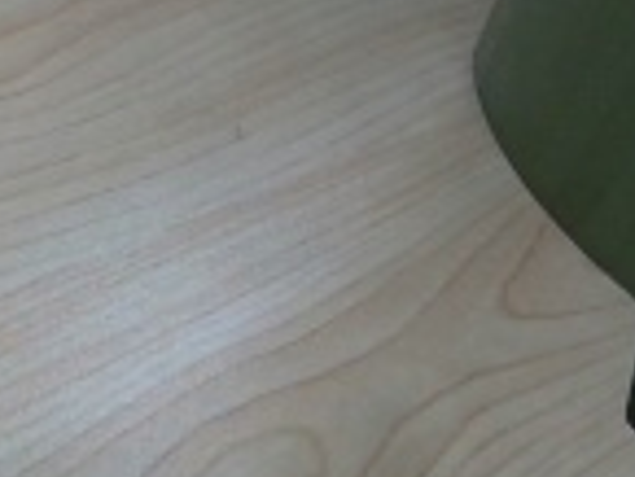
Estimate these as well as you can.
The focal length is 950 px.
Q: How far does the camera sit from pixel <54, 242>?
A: 16.0 cm
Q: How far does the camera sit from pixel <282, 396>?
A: 15.6 cm
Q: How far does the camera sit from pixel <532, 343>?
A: 18.5 cm
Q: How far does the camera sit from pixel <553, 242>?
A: 20.8 cm
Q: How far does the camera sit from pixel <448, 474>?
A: 15.7 cm
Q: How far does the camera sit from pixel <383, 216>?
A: 19.6 cm
